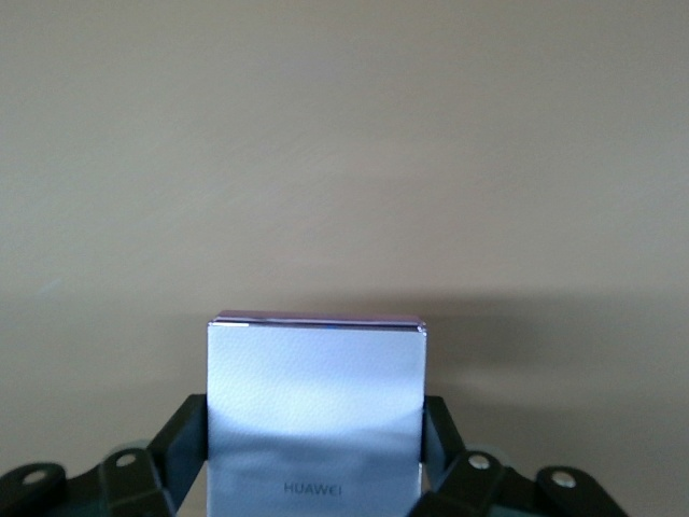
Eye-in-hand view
<question>Find the distance between the spot at pixel (242, 381) and the spot at pixel (314, 494). I need it in cm. Just the number.</question>
<answer>4.4</answer>
<question>How far off is the phone from whoever took this picture? I need it in cm. Just the number.</question>
<answer>13.7</answer>
